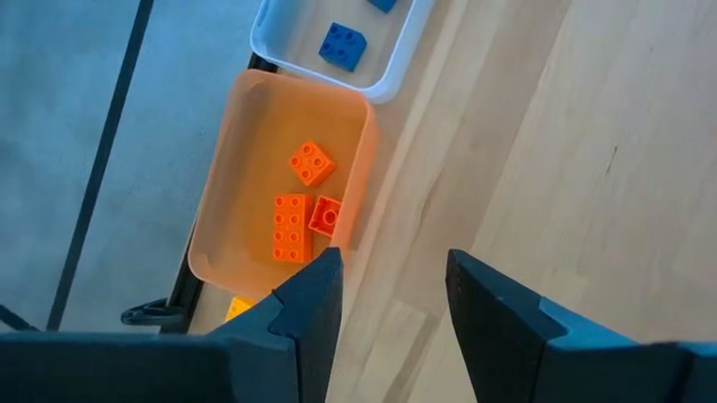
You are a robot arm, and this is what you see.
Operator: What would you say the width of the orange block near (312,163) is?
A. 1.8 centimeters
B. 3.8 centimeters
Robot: B. 3.8 centimeters
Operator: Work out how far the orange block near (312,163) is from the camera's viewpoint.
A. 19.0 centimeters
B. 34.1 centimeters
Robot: B. 34.1 centimeters
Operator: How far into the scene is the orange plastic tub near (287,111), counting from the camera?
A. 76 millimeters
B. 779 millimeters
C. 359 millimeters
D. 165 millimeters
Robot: C. 359 millimeters
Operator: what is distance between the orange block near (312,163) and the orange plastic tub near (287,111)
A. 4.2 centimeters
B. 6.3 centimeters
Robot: B. 6.3 centimeters
